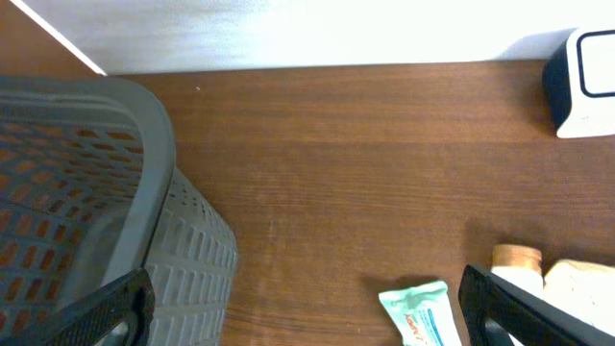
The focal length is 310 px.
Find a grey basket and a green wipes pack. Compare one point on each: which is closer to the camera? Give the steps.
Grey basket: pixel (106, 212), depth ≈ 47.1 cm
Green wipes pack: pixel (417, 306), depth ≈ 36.0 cm
Comparison: 36.0 < 47.1
Closer: green wipes pack
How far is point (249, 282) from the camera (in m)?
0.430
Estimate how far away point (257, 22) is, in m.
0.479
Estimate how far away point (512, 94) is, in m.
0.480
